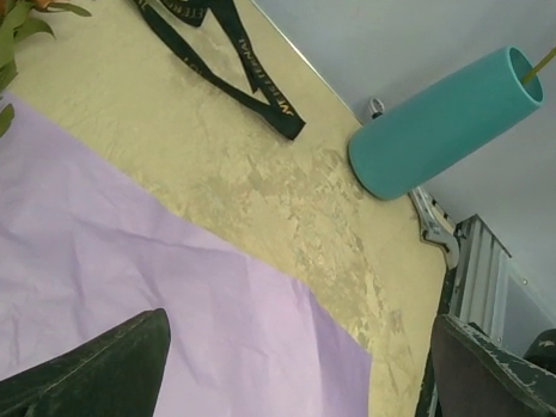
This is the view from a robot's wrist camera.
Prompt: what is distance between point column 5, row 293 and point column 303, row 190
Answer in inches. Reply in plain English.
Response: The segment joining point column 5, row 293 and point column 303, row 190 has a length of 12.0 in.

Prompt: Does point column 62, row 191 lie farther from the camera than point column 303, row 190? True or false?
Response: false

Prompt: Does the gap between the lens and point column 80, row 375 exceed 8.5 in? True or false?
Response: false

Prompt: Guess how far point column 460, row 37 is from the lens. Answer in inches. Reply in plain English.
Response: Point column 460, row 37 sits 24.5 in from the camera.

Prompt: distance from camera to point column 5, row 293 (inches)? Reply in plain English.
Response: From where the picture was taken, point column 5, row 293 is about 13.1 in away.

